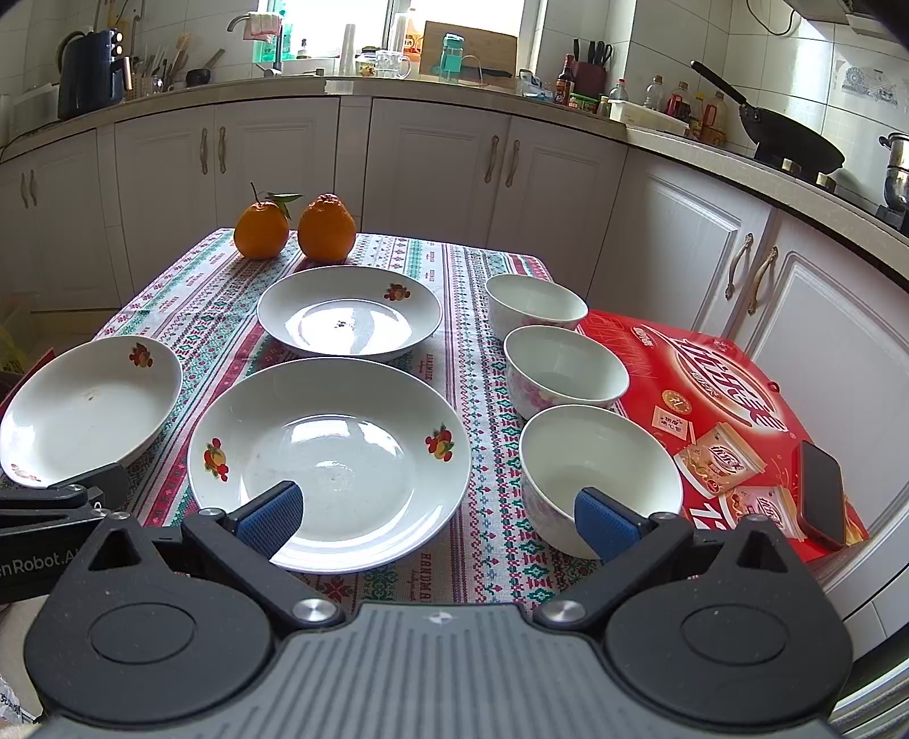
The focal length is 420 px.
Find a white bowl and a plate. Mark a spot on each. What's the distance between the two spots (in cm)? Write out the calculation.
White bowl: at (92, 409), depth ≈ 27.1 cm
Plate: at (374, 314), depth ≈ 44.2 cm
Difference across the image ≈ 24.6 cm
Depth difference = 44.2 - 27.1 = 17.1 cm
Distance = √(difference across the image² + depth difference²) = √(24.6² + 17.1²) = 30.0 cm
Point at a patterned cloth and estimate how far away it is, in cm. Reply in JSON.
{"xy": [487, 555], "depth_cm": 24.3}
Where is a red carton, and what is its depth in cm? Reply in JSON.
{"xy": [730, 435], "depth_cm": 39.4}
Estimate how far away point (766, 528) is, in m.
0.072
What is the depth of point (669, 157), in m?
0.833
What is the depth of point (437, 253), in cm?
62.7
